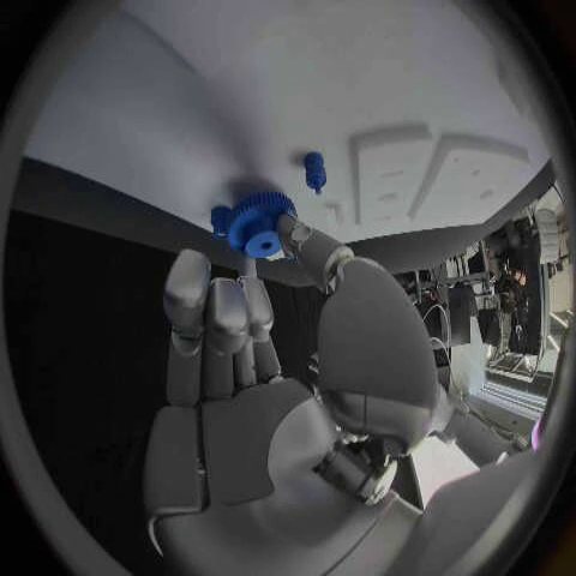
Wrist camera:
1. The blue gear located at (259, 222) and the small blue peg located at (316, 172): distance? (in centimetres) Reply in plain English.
~5.8 cm
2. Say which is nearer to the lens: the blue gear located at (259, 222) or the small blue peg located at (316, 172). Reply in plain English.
Looks like the small blue peg.
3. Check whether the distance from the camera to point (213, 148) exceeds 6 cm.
yes
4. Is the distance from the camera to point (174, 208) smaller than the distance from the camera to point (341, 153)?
no
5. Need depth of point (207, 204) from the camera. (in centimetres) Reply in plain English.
Point (207, 204) sits about 13.2 cm away.
